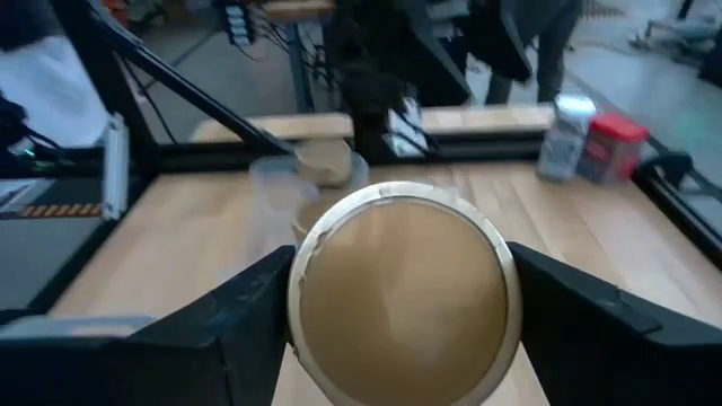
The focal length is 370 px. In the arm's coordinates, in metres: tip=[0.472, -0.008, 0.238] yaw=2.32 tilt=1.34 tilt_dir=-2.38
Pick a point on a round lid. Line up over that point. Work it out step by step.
Round lid: pixel (404, 302)
Going straight down, the gripper lands at: (396, 265)
Error right in the image ≈ 0.001 m
Error up in the image ≈ -0.020 m
Image right, in the arm's axes = (cos(yaw), sin(yaw)) = (cos(2.32), sin(2.32)) = (-0.681, 0.732)
Image up, in the arm's axes = (-sin(yaw), cos(yaw)) = (-0.732, -0.681)
Move = error right × image right + error up × image up = 0.001 × (-0.681, 0.732) + (-0.020) × (-0.732, -0.681) = (0.014, 0.014) m
Target = tip + move = (0.472, -0.008) + (0.014, 0.014) = (0.486, 0.006) m
Length of the move = √(0.014² + 0.014²) = 0.01980 m
Lined up before moving (within 0.02 m)? 0.01980 < 0.02, so yes
